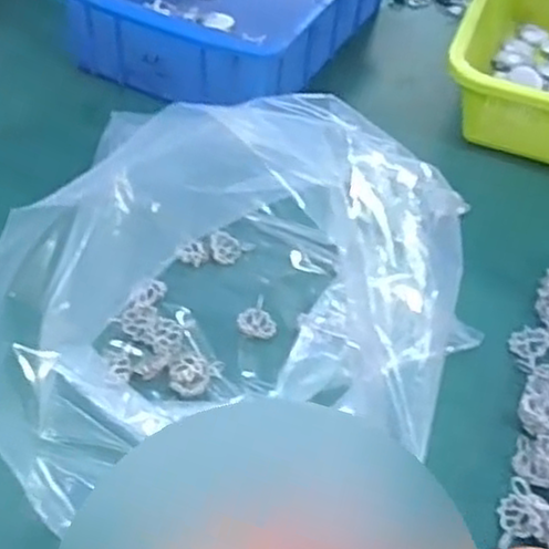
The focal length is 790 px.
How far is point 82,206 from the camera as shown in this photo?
0.376 metres

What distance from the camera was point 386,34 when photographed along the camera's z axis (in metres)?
0.768

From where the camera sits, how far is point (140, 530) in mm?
260

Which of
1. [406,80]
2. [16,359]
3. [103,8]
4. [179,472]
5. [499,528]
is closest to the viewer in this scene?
[179,472]

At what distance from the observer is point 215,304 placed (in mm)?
506

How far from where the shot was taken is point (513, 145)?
627 mm

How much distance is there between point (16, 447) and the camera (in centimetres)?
35.5

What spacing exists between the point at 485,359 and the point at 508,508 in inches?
4.09

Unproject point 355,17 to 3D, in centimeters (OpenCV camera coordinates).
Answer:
(7.5, -24.0, 73.1)

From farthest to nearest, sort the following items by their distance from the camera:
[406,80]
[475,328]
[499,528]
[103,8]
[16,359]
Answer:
[406,80]
[103,8]
[475,328]
[499,528]
[16,359]

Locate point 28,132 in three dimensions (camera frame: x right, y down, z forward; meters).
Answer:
(-0.195, -0.113, 0.609)

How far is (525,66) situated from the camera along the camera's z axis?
708 millimetres

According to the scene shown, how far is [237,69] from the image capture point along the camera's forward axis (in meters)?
0.593

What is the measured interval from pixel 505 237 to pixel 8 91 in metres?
0.406

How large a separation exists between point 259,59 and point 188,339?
23.5 cm

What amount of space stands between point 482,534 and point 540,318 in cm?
15.4

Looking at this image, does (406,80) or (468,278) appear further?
(406,80)

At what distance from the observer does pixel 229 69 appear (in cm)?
59.5

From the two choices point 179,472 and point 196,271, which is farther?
point 196,271

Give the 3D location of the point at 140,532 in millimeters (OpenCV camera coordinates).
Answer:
(-44, 85, 260)

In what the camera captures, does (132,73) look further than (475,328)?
Yes

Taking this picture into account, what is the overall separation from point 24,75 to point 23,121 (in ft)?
0.174

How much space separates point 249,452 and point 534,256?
0.350 meters
